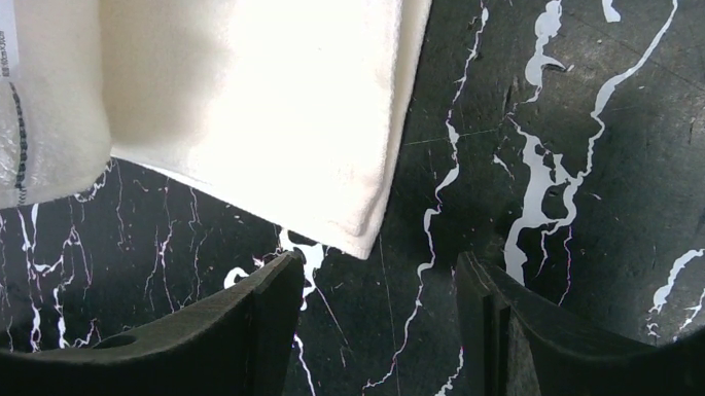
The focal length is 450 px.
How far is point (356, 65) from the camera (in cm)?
18.5
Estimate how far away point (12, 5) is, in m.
0.150
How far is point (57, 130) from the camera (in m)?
0.165
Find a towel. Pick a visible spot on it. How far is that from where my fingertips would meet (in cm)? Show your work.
Where the fingertips would meet: at (378, 260), depth ≈ 14.9 cm
Towel: at (255, 60), depth ≈ 20.0 cm
Forward = object depth - fingertip depth = 20.0 - 14.9 = 5.1 cm
Right of the fingertips ≈ -5.8 cm
Down from the fingertips ≈ -8.4 cm
Total distance = sqrt(forward^2 + right^2 + down^2) = sqrt(5.1^2 + (-5.8)^2 + (-8.4)^2) = 11.4 cm
